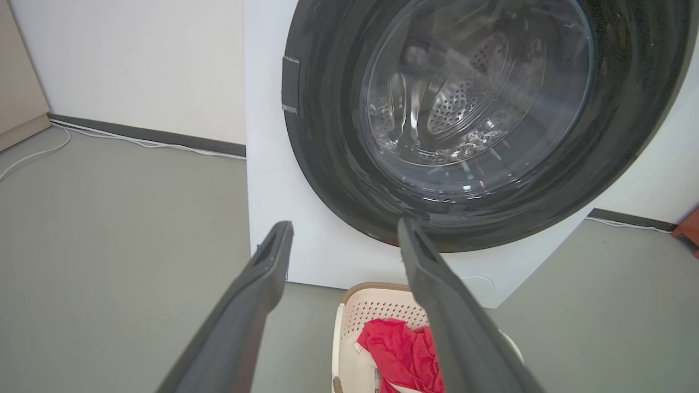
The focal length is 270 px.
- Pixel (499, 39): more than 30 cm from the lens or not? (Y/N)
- Y
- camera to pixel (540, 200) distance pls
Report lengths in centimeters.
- Approximately 44.0 cm
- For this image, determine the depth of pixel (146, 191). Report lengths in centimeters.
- Approximately 85.0 cm
